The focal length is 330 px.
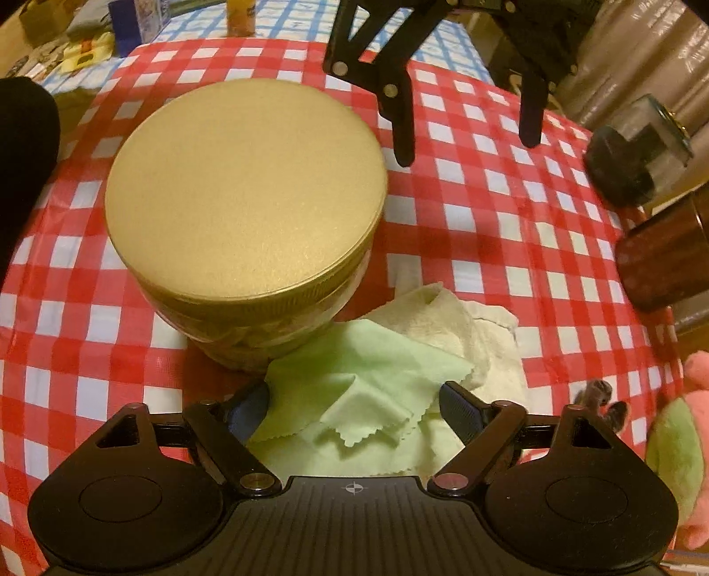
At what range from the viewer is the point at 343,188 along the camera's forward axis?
0.08 metres

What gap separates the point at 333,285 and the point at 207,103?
7.3cm

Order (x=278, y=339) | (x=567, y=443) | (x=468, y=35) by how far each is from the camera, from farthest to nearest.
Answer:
(x=468, y=35), (x=278, y=339), (x=567, y=443)

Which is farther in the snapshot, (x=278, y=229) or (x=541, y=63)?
(x=541, y=63)

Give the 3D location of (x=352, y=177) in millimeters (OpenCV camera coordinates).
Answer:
(0, -35, 86)

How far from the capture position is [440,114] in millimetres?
308

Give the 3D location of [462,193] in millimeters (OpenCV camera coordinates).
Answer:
(100, -102, 276)

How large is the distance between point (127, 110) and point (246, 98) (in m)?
0.27

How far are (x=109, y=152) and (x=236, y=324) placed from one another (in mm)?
263

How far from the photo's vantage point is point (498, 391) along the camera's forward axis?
0.689 ft

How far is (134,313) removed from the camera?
0.597ft

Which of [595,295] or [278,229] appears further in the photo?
[595,295]

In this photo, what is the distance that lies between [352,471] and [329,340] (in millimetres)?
66

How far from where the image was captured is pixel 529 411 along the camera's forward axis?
0.704 feet

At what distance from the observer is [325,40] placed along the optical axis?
2.531 ft

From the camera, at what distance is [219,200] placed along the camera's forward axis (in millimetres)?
75

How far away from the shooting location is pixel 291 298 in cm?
8.1

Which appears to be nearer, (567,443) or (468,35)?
(567,443)

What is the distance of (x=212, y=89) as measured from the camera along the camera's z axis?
3.46 inches

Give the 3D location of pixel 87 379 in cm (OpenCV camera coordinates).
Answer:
(-16.8, 4.6, 15.8)

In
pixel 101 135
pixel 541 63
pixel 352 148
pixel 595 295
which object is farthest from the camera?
pixel 595 295

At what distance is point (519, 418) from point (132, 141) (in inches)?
5.46

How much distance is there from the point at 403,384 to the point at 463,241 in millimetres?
161
